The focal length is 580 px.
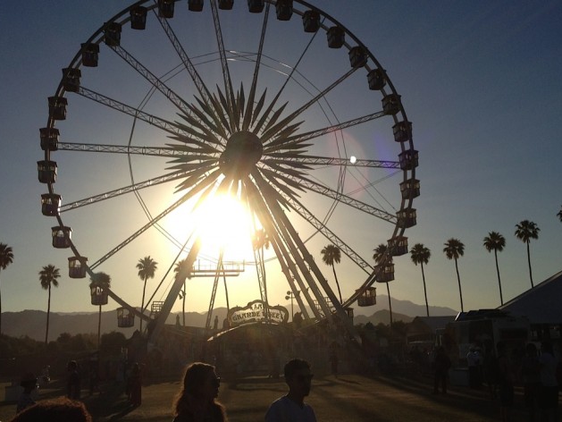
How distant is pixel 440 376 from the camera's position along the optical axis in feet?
69.6

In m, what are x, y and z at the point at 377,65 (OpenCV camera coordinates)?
(5.62, -8.46, 33.64)

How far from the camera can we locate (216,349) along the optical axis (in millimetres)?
42643

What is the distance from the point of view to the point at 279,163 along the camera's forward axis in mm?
29888

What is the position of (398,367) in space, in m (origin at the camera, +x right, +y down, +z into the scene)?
(8.05, 10.70, 39.36)

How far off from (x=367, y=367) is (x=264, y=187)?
1325 centimetres

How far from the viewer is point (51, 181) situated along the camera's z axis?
31.0 meters

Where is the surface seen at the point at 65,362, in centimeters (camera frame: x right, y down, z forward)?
(-2050, 1443, 5583)

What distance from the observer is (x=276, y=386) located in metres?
27.0

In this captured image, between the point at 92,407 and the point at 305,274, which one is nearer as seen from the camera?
the point at 92,407

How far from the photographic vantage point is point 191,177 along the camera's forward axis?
2927 cm

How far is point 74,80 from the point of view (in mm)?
31105

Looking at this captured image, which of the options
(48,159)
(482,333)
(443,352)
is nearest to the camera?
(443,352)

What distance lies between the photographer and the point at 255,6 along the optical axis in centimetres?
3286

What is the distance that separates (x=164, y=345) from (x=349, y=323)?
2108cm

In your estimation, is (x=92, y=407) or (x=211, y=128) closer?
(x=92, y=407)

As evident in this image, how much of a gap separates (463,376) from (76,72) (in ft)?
80.7

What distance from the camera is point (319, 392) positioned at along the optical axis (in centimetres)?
2305

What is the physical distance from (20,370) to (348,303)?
134ft

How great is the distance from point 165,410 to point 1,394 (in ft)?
52.5

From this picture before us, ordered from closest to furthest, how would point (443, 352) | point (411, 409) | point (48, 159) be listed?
point (411, 409)
point (443, 352)
point (48, 159)

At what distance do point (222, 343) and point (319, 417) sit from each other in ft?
95.2
